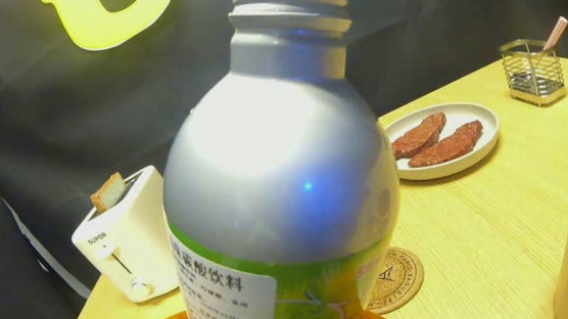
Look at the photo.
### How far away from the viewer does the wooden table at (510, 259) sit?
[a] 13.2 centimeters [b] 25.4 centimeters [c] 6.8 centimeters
[b] 25.4 centimeters

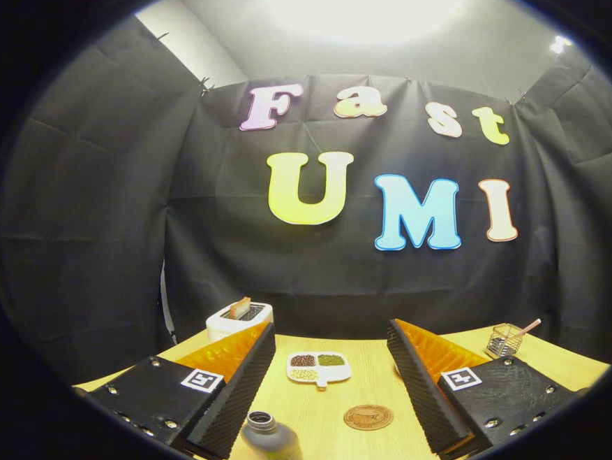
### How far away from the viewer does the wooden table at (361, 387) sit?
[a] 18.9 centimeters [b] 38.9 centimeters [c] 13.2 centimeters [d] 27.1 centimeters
[b] 38.9 centimeters

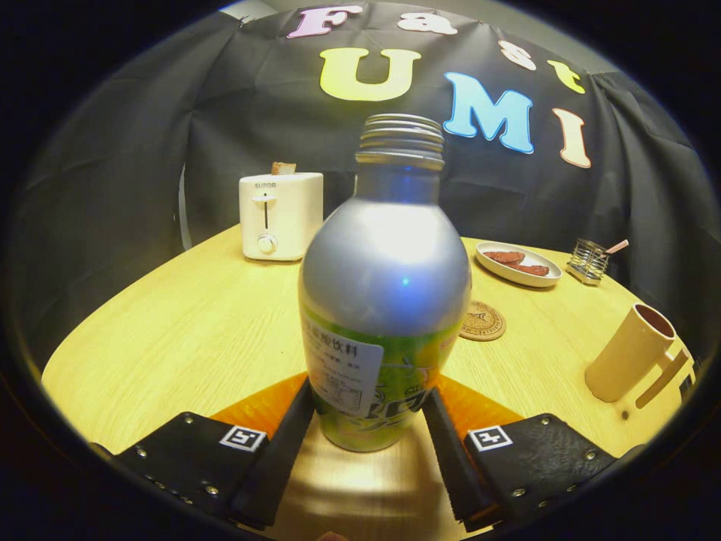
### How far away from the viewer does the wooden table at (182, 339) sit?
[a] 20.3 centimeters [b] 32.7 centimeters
[a] 20.3 centimeters

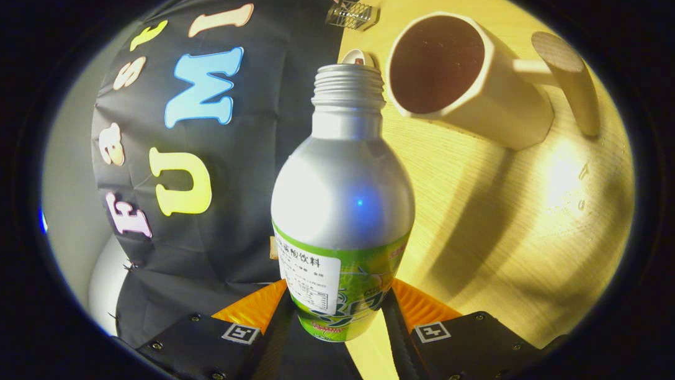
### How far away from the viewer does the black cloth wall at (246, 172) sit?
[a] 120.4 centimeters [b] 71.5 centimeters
[b] 71.5 centimeters

